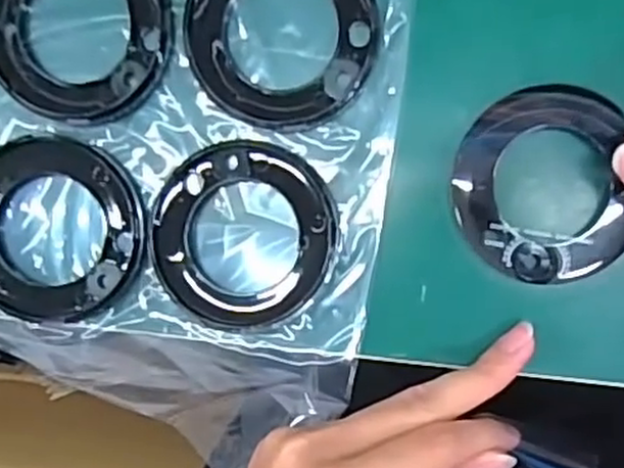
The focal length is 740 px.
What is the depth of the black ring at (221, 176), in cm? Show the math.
Edge pixels: (243, 141), (243, 327)
Physical size ~ 7.8 cm
Size in the image = 327 - 141 = 186 px
Depth = focal length * physical size / size in the image = 740 * 7.8 / 186 = 31.0 cm
